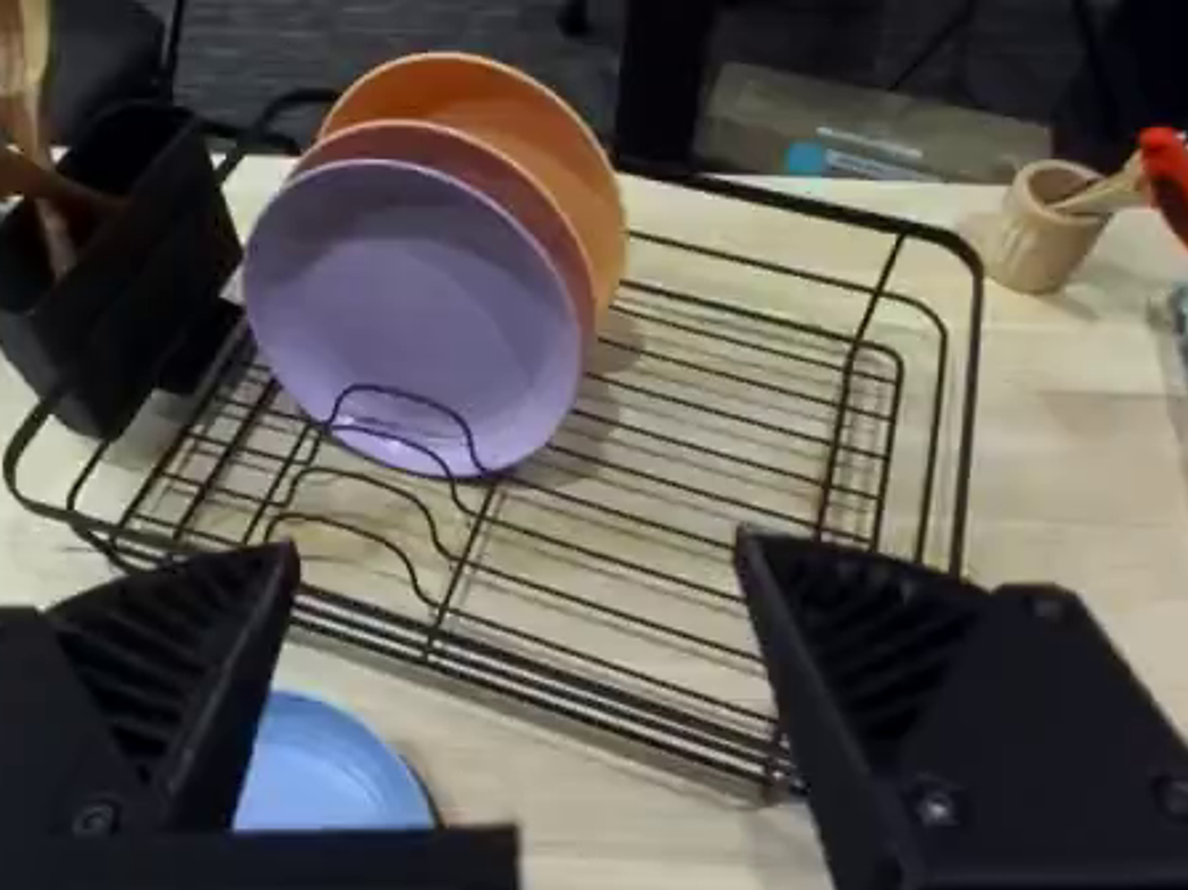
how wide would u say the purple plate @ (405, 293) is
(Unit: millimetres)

174 millimetres

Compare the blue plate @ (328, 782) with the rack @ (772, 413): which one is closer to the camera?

the blue plate

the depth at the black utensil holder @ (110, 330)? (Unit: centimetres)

47.6 centimetres

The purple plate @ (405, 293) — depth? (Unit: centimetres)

48.6 centimetres

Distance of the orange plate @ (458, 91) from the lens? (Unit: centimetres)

48.3 centimetres

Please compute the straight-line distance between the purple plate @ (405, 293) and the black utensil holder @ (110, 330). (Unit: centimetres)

14.5 centimetres

